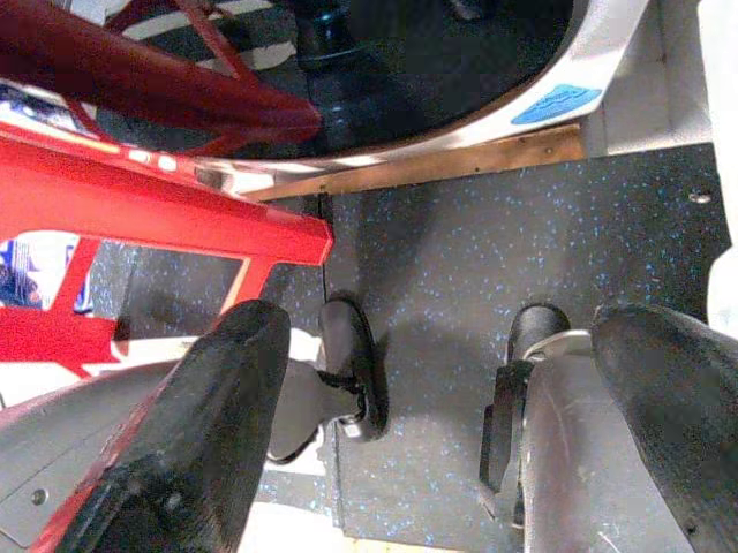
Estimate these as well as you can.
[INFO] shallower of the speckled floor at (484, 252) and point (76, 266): The speckled floor at (484, 252).
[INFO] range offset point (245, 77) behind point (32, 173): 23 cm.
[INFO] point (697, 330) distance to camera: 8 cm.
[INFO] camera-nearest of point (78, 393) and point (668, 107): Point (78, 393).
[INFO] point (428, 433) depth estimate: 62 cm.
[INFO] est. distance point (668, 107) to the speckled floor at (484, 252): 37 cm.
